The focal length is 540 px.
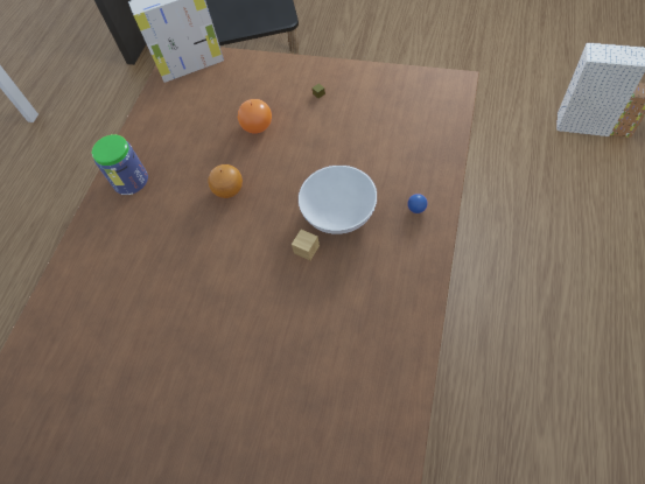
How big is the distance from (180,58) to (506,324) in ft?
4.784

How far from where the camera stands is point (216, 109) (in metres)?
1.402

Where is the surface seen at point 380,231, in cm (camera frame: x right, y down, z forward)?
(12.8, -2.3, 117.4)

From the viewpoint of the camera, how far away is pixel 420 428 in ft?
3.163

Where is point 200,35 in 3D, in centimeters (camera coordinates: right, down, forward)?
(-32.0, -54.0, 139.8)

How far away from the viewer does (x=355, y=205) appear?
120.7 cm

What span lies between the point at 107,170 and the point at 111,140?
7.0 centimetres

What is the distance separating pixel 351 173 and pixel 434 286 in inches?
12.24

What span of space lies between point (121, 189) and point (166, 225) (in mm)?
145

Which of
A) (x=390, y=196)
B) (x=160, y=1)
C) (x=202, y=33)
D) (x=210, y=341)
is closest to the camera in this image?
(x=210, y=341)

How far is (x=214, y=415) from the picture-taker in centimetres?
100.7

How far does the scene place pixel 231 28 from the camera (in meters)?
2.292

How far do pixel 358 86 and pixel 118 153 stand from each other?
2.041ft

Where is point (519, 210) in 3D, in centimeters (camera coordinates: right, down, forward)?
(82.5, -13.2, 225.1)

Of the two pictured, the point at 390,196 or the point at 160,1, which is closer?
the point at 390,196

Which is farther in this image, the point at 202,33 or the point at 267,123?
the point at 202,33

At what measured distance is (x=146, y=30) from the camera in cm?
132.7

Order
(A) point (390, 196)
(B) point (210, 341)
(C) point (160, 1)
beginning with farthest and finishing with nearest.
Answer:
(C) point (160, 1) > (A) point (390, 196) > (B) point (210, 341)

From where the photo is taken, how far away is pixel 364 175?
1.178 m

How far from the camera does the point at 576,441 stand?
1.794 m

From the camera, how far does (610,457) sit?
5.777 ft

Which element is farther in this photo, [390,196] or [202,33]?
[202,33]

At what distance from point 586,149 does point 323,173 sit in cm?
166.8
